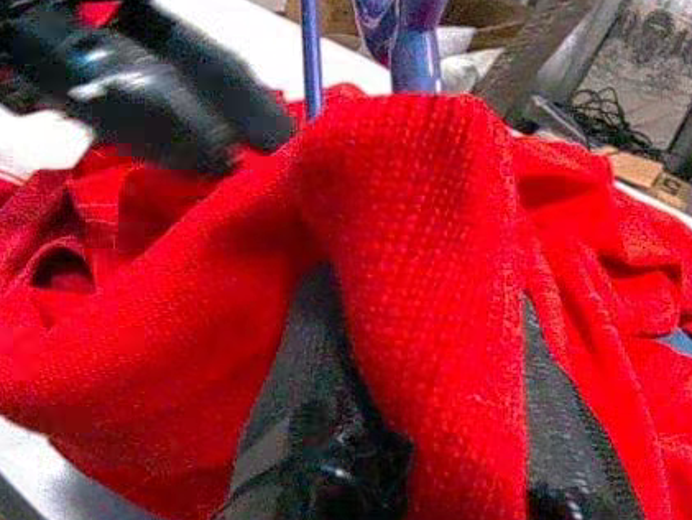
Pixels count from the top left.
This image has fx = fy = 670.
Work out whether point x=321, y=173 or point x=651, y=259 is the more distant one. Answer in a sentence.

Point x=651, y=259 lies farther out.

From this vantage point, how far off is point x=403, y=224? Answer in a sentence.

I'd estimate 6.1 centimetres.

What's the depth to point x=201, y=257? Answer in a sentence.

The camera is 9.3 centimetres from point x=201, y=257.

Give the 3D distance separating point x=211, y=415 and point x=403, y=224. Tell me briefly.

Straight line: 6.6 centimetres.

Does point x=71, y=331 or point x=53, y=280 sit farther from the camera? Answer in a sentence.

Point x=53, y=280 is the more distant one.

please estimate depth for point x=211, y=415
Tell me briefly.

11.3 centimetres or so.

Measure the straight-line distance from point x=321, y=173 to point x=201, y=257. Tell me briefly.

Approximately 3.3 centimetres.

